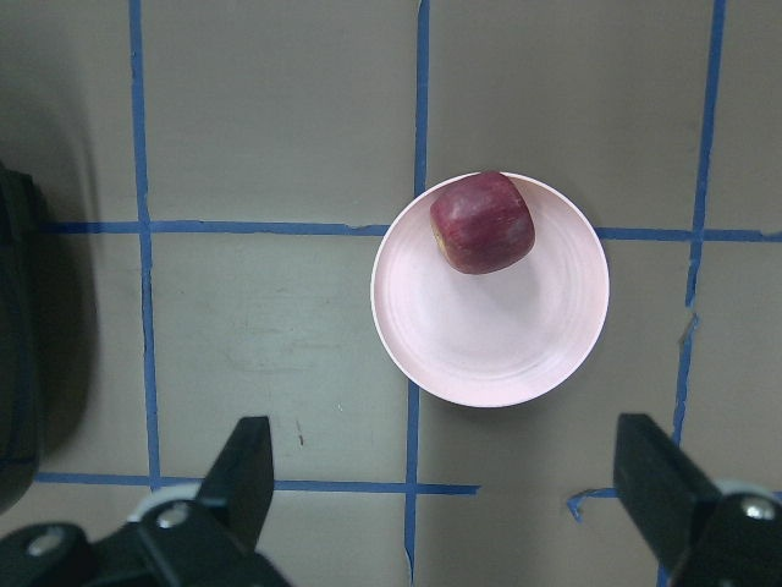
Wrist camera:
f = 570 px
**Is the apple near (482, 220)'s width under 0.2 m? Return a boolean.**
True

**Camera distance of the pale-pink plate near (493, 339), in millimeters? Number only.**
503

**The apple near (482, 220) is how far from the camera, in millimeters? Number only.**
415

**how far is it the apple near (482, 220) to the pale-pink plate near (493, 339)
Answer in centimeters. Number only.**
13.0

